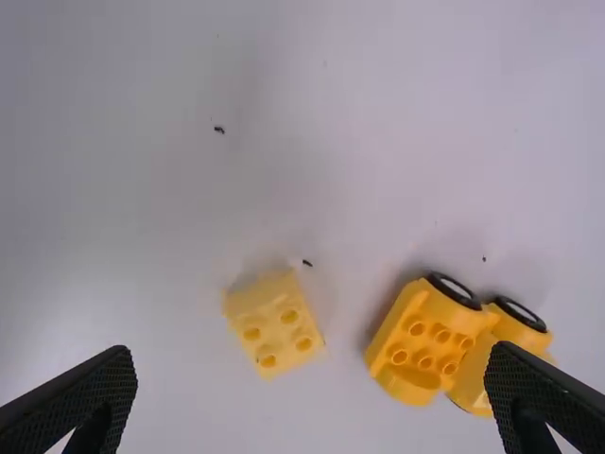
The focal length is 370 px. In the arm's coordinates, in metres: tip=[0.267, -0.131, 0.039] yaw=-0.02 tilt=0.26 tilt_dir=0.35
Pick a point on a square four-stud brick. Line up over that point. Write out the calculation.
Square four-stud brick: pixel (276, 324)
Spot straight below the gripper: (271, 253)
Gap right in the image ≈ -0.003 m
Gap up in the image ≈ -0.022 m
Image right, in the arm's axes = (cos(yaw), sin(yaw)) = (cos(-0.02), sin(-0.02)) = (1.000, -0.020)
Image up, in the arm's axes = (-sin(yaw), cos(yaw)) = (0.020, 1.000)
Move = gap right × image right + gap up × image up = -0.003 × (1.000, -0.020) + (-0.022) × (0.020, 1.000) = (-0.003, -0.022) m
Target = tip + move = (0.267, -0.131) + (-0.003, -0.022) = (0.264, -0.153) m
Distance to move = √((-0.003)² + (-0.022)²) = 0.022 m
Lined up before the move (within 0.02 m)? 0.022 ≥ 0.02, so no
